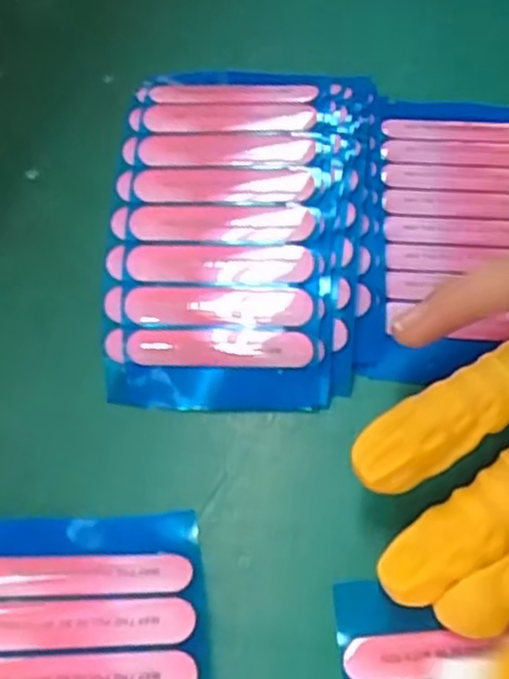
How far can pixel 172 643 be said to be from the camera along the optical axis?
0.536 ft

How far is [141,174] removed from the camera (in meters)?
0.20

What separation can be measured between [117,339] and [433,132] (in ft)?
0.45

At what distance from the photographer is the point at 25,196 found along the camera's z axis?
0.834 feet

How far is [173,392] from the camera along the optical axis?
206 millimetres

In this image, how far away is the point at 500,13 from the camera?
0.46 metres

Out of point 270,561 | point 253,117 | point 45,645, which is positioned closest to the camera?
point 45,645

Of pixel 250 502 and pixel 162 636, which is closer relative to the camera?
pixel 162 636

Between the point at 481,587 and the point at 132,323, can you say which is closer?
the point at 481,587

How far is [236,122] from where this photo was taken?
206mm

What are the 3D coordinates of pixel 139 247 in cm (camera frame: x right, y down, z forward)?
(-3.2, -2.6, 19.8)

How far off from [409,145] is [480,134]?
0.03 metres

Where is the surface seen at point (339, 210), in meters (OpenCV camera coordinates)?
(0.024, -0.037, 0.200)

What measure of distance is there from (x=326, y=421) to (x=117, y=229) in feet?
0.27

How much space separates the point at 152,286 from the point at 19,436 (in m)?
0.06

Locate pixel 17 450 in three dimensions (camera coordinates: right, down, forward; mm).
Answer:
(-67, 32, 203)

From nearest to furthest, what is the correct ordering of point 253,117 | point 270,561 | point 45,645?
point 45,645, point 270,561, point 253,117

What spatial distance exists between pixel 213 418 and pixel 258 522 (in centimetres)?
3.3

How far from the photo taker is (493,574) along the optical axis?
0.16 meters

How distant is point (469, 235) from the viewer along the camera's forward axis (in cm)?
22.5

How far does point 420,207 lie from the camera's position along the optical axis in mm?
233

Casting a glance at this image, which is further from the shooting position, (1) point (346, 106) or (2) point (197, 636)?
(1) point (346, 106)

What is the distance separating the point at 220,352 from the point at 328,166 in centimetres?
6.2
